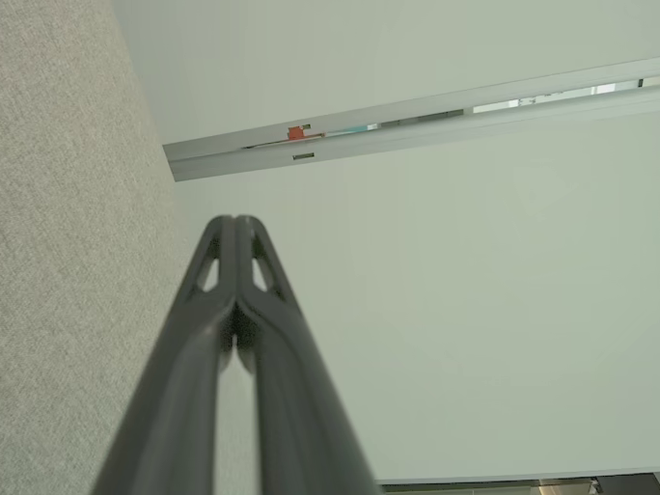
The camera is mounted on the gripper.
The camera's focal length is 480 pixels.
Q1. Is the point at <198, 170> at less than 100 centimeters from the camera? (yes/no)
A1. yes

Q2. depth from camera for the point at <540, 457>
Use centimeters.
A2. 131.7 centimeters

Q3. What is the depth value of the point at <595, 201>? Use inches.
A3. 35.1 inches

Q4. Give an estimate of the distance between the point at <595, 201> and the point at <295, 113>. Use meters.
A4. 0.531 meters

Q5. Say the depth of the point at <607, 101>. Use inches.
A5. 30.9 inches

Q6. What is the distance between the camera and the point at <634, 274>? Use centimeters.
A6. 99.6 centimeters

